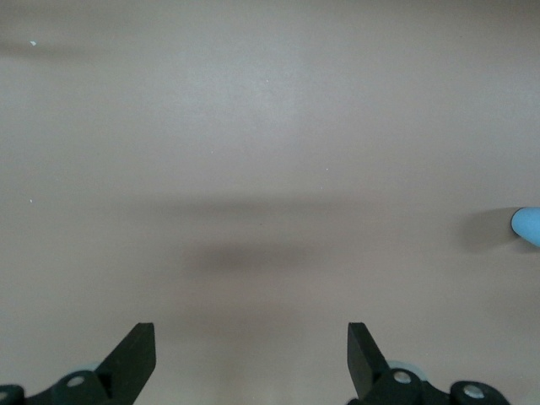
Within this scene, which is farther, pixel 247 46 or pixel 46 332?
pixel 46 332

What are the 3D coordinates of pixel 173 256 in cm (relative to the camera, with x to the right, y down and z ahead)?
(-17.4, 8.8, 57.3)

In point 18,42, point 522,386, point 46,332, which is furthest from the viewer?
point 522,386

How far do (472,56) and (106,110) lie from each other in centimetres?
59.6

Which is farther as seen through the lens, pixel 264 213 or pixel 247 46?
pixel 264 213

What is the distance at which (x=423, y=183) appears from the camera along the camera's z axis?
1.882ft

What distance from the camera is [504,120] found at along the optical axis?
55.7cm

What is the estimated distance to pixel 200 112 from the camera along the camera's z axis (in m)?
0.522

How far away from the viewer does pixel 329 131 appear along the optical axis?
1.778 feet

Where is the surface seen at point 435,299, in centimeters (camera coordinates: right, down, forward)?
(31.6, 18.2, 63.0)

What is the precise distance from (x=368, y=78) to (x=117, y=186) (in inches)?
17.60

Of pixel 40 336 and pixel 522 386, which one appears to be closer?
pixel 40 336

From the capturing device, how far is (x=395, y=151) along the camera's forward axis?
558mm

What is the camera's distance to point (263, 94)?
1.712 ft

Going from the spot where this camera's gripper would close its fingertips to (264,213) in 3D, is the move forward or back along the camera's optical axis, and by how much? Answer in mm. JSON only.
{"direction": "forward", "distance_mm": 403}

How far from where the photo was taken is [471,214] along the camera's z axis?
594 mm

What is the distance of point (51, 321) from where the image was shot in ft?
1.923

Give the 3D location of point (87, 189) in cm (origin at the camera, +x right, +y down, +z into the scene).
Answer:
(-30.6, -2.8, 53.7)

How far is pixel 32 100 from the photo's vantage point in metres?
0.500

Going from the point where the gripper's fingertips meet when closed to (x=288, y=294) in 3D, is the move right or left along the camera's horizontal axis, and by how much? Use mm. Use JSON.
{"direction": "right", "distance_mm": 39}

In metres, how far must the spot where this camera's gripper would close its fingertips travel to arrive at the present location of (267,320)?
0.476

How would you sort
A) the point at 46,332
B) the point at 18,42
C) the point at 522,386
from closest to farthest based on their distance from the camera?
the point at 18,42 < the point at 46,332 < the point at 522,386

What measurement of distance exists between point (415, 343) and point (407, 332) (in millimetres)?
34

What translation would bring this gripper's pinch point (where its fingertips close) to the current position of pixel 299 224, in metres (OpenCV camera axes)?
(0.058, -0.031, 0.412)

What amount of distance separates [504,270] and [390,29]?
493 mm

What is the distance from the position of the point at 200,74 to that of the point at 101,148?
19.8 cm

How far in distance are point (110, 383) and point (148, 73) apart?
490 millimetres
